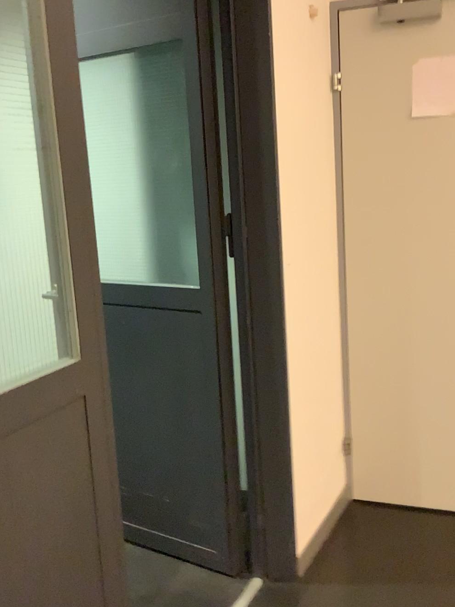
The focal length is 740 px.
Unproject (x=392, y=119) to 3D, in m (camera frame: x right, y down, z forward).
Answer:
(0.63, -0.71, 2.81)

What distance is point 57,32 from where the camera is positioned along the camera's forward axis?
1502 millimetres

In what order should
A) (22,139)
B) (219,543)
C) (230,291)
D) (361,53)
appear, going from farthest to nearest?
1. (361,53)
2. (219,543)
3. (230,291)
4. (22,139)

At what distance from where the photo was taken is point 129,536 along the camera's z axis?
112 inches

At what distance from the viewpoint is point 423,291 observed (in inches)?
114

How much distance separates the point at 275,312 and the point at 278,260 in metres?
0.17

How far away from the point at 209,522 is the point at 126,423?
1.60ft

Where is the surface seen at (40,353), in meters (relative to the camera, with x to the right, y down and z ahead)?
(-0.38, 0.10, 1.51)

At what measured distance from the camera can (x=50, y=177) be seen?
1.53m

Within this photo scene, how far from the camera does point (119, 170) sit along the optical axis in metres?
2.67

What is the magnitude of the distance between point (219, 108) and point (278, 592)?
5.31 ft

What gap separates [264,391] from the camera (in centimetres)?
248

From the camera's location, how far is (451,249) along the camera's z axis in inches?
111

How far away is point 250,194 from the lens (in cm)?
237

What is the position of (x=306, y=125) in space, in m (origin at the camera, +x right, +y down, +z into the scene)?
(0.29, -0.65, 2.68)

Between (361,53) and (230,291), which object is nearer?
(230,291)

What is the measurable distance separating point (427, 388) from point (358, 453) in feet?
1.39

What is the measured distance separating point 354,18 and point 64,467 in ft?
6.74

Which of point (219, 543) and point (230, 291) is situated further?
point (219, 543)

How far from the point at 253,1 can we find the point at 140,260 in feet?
3.13

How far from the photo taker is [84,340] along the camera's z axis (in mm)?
1627

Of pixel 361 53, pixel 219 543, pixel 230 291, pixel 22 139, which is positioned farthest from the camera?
pixel 361 53
